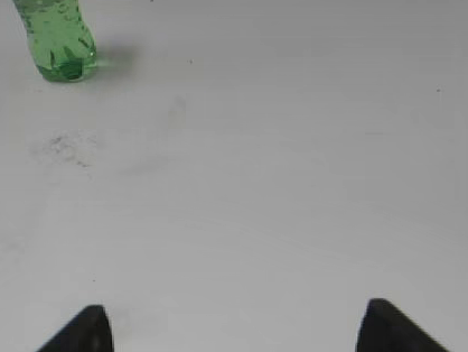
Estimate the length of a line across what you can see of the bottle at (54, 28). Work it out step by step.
Physical size ≈ 5.1 cm
Endpoints: (28, 37), (83, 20)
Size in pixels = √((83 - 28)² + (37 - 20)²) = 58 px
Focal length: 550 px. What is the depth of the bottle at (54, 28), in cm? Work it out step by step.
Distance from the camera = focal length × physical size / size in pixels = 550 × 5.1 / 58 = 48.4 cm
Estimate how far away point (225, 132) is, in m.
0.486
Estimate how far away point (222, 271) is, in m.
0.399
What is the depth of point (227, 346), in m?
0.364
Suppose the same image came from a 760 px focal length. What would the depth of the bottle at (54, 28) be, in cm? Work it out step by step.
Distance from the camera = focal length × physical size / size in pixels = 760 × 5.1 / 58 = 66.8 cm
